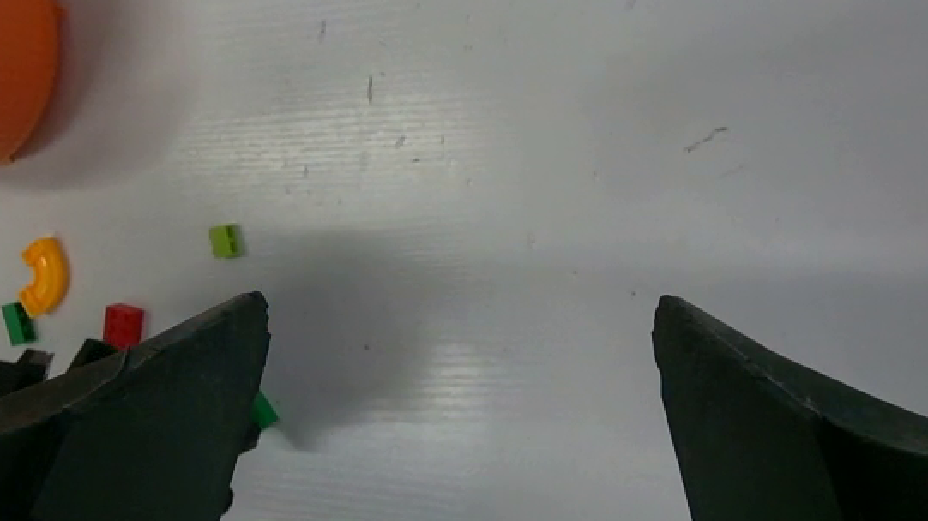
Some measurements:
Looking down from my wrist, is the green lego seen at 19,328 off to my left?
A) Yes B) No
A

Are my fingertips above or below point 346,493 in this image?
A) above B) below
A

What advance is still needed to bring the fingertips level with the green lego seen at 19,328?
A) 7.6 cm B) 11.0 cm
B

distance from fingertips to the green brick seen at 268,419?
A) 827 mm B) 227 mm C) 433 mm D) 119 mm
B

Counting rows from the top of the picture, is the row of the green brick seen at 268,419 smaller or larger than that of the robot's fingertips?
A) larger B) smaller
A

